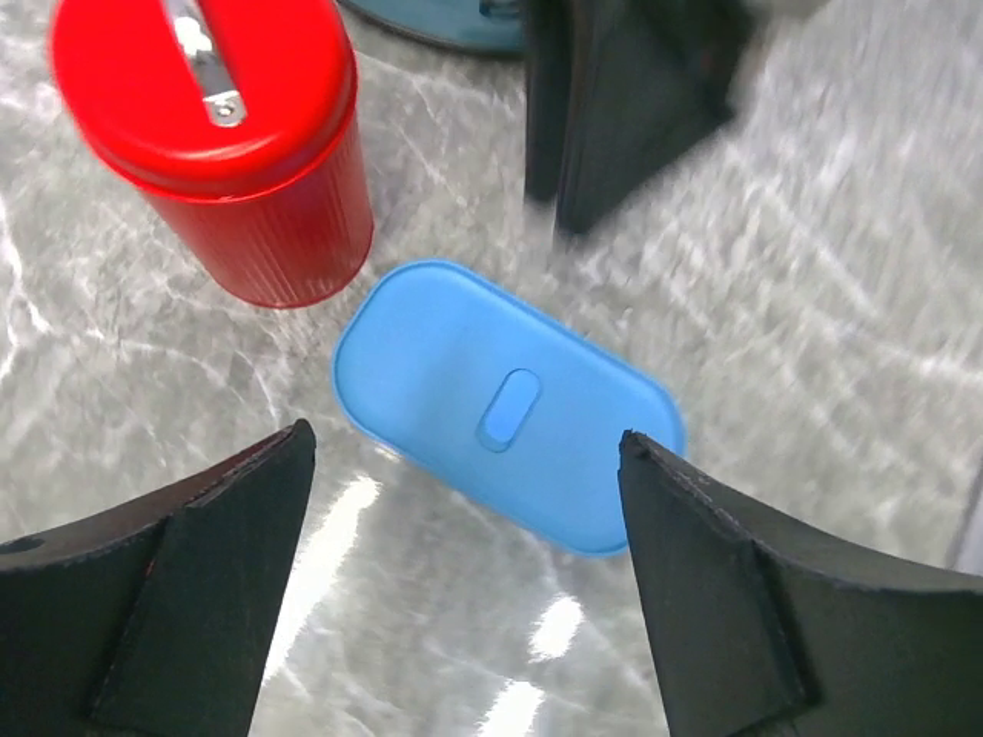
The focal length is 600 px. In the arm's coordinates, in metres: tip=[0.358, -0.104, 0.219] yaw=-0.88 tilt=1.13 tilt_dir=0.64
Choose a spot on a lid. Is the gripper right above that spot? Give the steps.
Lid: at (452, 372)
Where the gripper would land: (448, 483)
Gap right in the picture ≈ 0.000 m
Gap up in the picture ≈ 0.057 m
Picture right, in the arm's axes = (cos(yaw), sin(yaw)) = (cos(-0.88), sin(-0.88)) = (0.637, -0.771)
Picture up, in the arm's axes = (-sin(yaw), cos(yaw)) = (0.771, 0.637)
Move = gap right · picture right + gap up · picture up = 0.000 · (0.637, -0.771) + 0.057 · (0.771, 0.637) = (0.044, 0.036) m
New position = tip + move = (0.358, -0.104) + (0.044, 0.036) = (0.402, -0.068) m
Length of the move = √(0.044² + 0.036²) = 0.057 m
Lined up (within 0.02 m)? 0.057 ≥ 0.02, so no
